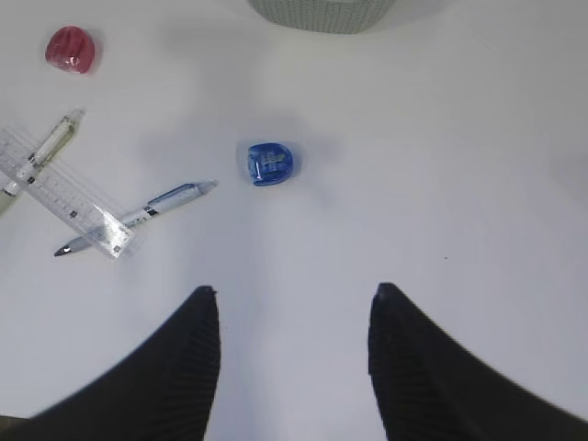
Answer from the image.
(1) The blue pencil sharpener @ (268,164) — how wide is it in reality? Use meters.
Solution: 0.043m
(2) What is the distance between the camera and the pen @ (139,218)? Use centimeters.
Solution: 40.2cm
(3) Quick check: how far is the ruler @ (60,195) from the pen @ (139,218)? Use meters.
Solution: 0.078m
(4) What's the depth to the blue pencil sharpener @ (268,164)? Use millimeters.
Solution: 399mm
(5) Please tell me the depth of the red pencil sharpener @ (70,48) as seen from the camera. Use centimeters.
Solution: 41.7cm
